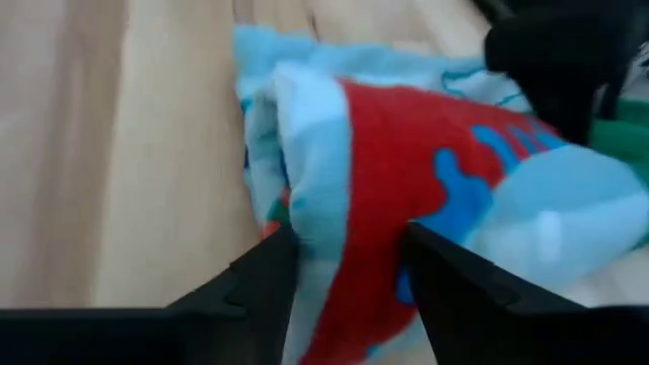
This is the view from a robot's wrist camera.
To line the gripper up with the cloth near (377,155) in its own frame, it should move 6 millimetres right and 27 millimetres up.
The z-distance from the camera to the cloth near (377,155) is 105 millimetres.
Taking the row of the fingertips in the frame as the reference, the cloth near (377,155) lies above it.
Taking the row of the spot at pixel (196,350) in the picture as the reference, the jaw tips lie above it.
